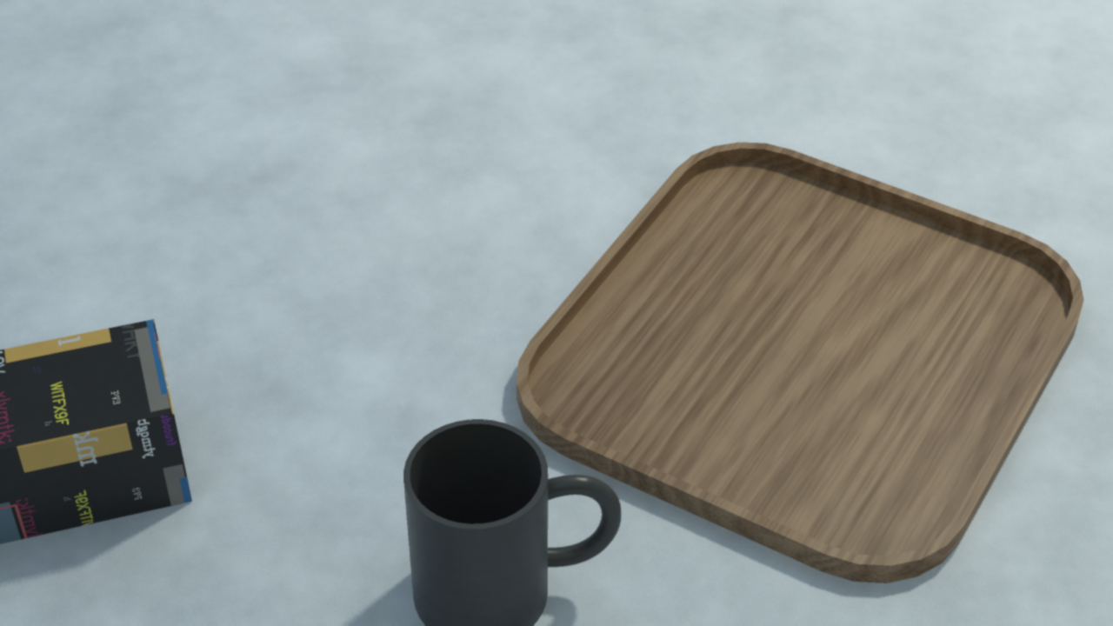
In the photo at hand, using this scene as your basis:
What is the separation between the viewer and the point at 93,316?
3.539 ft

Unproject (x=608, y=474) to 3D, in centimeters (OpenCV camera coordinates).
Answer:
(2.8, 8.7, 99.3)

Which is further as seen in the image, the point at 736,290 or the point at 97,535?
the point at 736,290

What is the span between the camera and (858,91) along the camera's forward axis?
1.24 meters

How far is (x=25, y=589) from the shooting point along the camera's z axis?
0.94 m

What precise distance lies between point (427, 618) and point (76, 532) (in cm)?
19.6

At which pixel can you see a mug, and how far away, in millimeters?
[496,553], 864 millimeters

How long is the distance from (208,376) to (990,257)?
1.537 ft

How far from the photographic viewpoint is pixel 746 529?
0.96 meters

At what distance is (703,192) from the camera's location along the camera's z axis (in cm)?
115.6

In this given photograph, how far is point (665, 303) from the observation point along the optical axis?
1.08 meters

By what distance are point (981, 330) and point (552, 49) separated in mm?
370

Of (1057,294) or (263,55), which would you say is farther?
(263,55)

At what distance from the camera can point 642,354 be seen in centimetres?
105.5

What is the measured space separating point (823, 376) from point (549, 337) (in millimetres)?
156

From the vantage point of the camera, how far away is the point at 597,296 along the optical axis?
3.570ft

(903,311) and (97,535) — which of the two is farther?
(903,311)

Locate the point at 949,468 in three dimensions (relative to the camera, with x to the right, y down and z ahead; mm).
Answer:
(211, 83, 995)
